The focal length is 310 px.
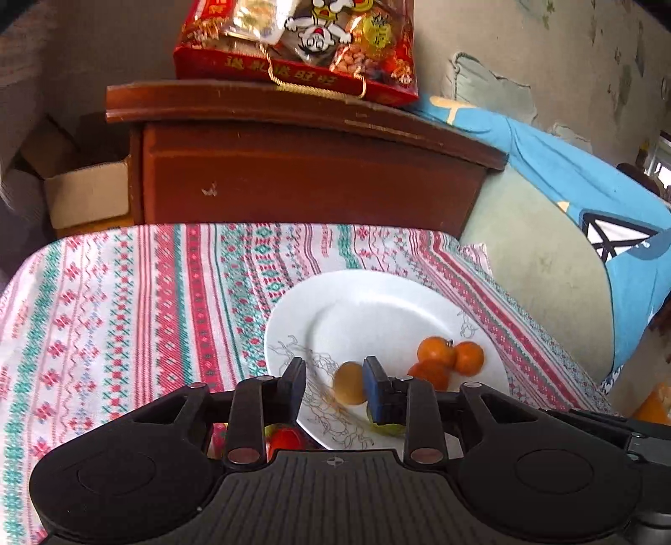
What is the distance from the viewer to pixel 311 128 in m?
0.259

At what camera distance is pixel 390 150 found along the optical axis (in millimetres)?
312

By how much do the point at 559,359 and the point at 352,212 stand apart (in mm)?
300

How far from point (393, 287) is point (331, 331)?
9.1 centimetres

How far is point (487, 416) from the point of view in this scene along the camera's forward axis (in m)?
0.073

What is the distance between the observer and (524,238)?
392mm

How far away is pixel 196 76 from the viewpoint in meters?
0.357

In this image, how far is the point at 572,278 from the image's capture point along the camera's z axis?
1.082 ft

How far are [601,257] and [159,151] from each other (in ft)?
1.614

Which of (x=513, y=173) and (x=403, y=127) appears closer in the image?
(x=403, y=127)

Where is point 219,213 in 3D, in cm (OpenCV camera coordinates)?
(-11.2, -7.4, 27.7)

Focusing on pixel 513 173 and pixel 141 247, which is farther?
pixel 513 173

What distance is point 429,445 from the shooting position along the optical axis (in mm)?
65

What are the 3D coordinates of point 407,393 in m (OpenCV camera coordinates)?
(0.025, 0.037, 0.107)

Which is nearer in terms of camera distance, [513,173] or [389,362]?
[389,362]

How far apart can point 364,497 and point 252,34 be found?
49.7cm

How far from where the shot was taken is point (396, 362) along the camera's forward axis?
0.243 metres
